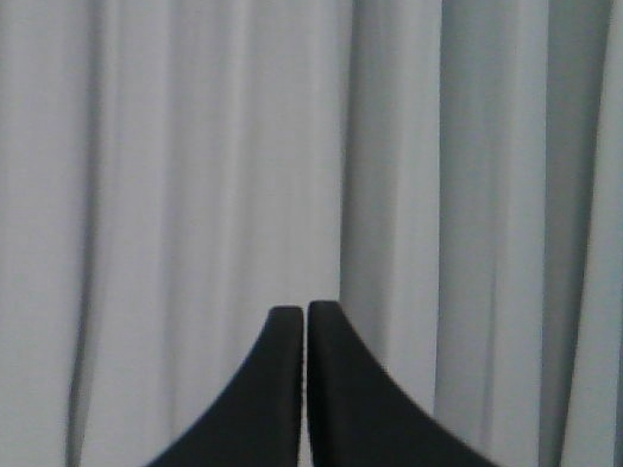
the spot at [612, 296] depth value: 641 millimetres
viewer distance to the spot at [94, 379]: 654 millimetres
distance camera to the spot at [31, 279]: 643 millimetres
